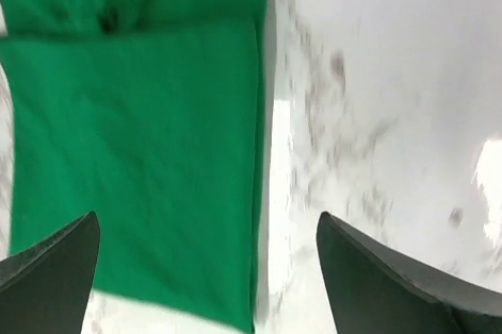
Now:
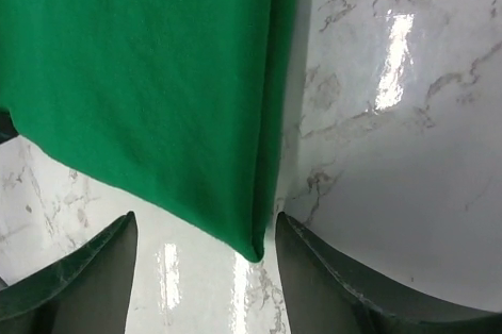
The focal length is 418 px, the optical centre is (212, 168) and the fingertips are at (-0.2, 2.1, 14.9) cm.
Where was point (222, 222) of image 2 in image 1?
[228, 310]
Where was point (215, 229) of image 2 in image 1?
[222, 315]
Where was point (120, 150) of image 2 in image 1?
[159, 282]
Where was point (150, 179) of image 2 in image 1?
[178, 297]
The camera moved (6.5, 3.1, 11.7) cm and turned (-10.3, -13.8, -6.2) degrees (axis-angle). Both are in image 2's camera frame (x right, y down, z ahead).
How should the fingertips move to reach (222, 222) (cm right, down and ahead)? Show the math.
Same point in image 1: (228, 310)
Lens distortion: small
Without the rotation = (228, 310) rotated by (10.3, 13.8, 6.2) degrees = (317, 240)
Disparity in x = 317 − 222 = 95 px
Pixels from centre = 317 − 212 = 105 px
Depth = (focal length × move right − pixels from centre × move ahead) / disparity = (418 × 6.5 − 105 × 11.7) / 95 = (2717 − 1228.5) / 95 = 1488.5 / 95 = 15.7 cm
Right of the camera = (x − centre x) × depth / focal length = (222 − 212) × 15.7 / 418 = 0.4 cm
Down from the camera = (y − centre y) × depth / focal length = (222 − 168) × 15.7 / 418 = 2.0 cm
From the fingertips = (right, down, depth) − fingertips = (0.4, 2.0, 15.7) − (-0.2, 2.1, 14.9) = (0.6, -0.1, 0.8) cm
Would the fingertips close on that exact spot? maybe
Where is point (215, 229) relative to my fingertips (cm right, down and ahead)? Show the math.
Same point in image 1: (222, 315)
Lens distortion: small
Without the rotation = (222, 315) rotated by (10.3, 13.8, 6.2) degrees = (311, 243)
Disparity in x = 311 − 215 = 96 px
Pixels from centre = 311 − 212 = 99 px
Depth = (focal length × move right − pixels from centre × move ahead) / disparity = (418 × 6.5 − 99 × 11.7) / 96 = (2717 − 1158.3) / 96 = 1558.7 / 96 = 16.2 cm
Right of the camera = (x − centre x) × depth / focal length = (215 − 212) × 16.2 / 418 = 0.1 cm
Down from the camera = (y − centre y) × depth / focal length = (229 − 168) × 16.2 / 418 = 2.4 cm
From the fingertips = (right, down, depth) − fingertips = (0.1, 2.4, 16.2) − (-0.2, 2.1, 14.9) = (0.3, 0.3, 1.3) cm
Would the fingertips close on that exact spot? maybe
